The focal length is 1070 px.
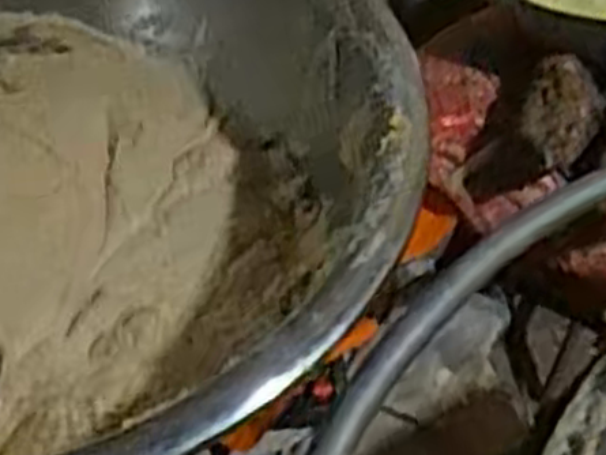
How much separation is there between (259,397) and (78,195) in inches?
13.94

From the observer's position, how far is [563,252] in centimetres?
77.3

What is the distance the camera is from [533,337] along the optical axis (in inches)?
30.65

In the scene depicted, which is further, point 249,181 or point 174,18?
point 174,18

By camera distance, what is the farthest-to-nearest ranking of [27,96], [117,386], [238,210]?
[27,96] > [238,210] > [117,386]

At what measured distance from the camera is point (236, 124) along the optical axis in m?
0.881

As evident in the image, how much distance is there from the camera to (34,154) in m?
0.840

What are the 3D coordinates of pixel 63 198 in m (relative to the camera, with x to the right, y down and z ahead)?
(-0.186, -0.023, 0.831)

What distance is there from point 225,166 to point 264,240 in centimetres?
8.9

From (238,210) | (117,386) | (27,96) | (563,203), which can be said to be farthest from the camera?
(27,96)

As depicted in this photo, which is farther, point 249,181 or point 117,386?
point 249,181

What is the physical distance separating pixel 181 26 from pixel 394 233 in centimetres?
38.1

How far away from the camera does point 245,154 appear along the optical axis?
84.1cm

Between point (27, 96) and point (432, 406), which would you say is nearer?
point (432, 406)

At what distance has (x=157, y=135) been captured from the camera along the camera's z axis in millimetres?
895

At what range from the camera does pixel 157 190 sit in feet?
2.785

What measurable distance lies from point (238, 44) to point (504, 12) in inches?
8.93

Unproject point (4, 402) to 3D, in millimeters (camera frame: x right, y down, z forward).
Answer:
(-195, 114, 716)

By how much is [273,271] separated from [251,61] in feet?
0.726

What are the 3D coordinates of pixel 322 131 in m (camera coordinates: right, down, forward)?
(0.015, -0.075, 0.833)

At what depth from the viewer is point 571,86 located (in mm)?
799

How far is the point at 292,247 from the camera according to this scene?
2.517 feet

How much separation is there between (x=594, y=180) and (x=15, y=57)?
1.803ft
